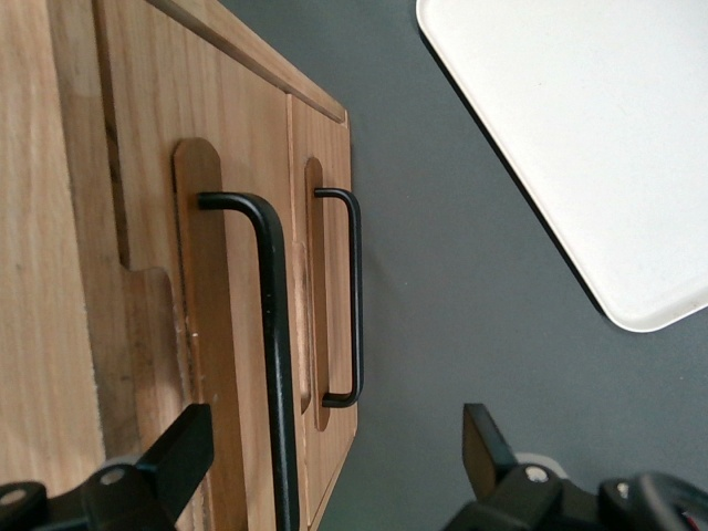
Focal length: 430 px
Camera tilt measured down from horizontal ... 74°
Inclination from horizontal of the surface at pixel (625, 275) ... 1°
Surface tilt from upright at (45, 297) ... 89°
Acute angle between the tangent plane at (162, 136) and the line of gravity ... 1°
